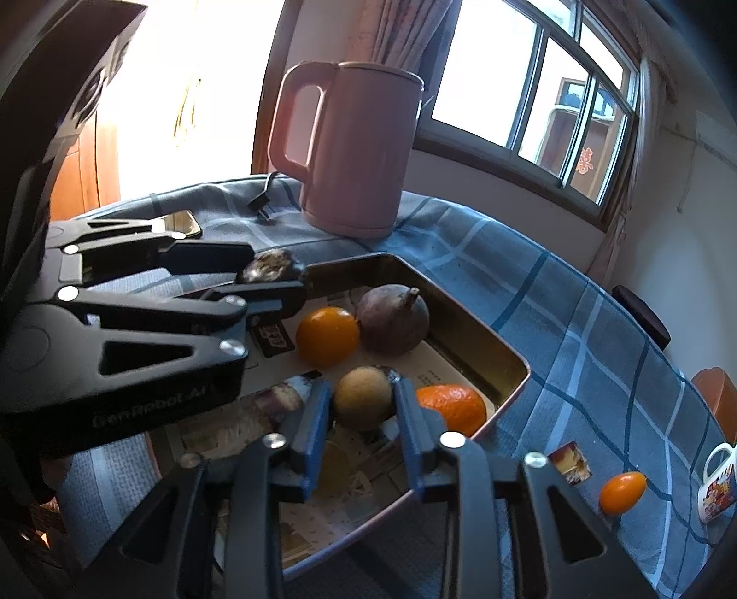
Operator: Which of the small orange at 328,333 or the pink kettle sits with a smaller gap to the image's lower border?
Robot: the small orange
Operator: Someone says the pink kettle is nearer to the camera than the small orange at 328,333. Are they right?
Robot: no
